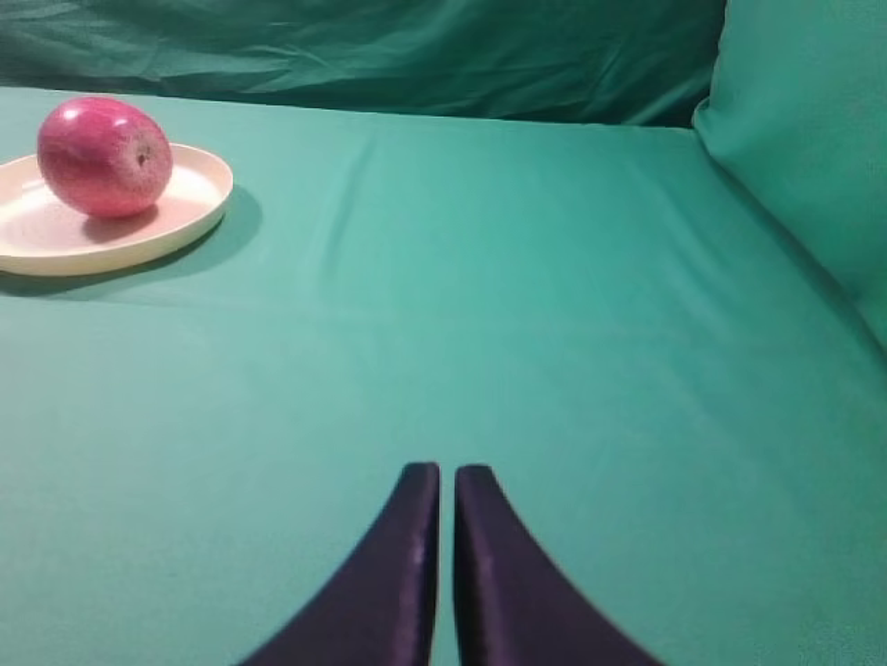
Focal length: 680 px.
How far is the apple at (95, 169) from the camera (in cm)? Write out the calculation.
Physical size: about 7.6 cm
Opposite edges: (77, 208), (128, 105)
Apparent size = sqrt((128 - 77)^2 + (208 - 105)^2) = 115 px
Distance from the camera = focal length * physical size / apparent size = 680 * 7.6 / 115 = 44.9 cm
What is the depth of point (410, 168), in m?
0.580
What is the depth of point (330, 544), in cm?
27.9
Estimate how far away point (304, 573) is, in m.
0.268
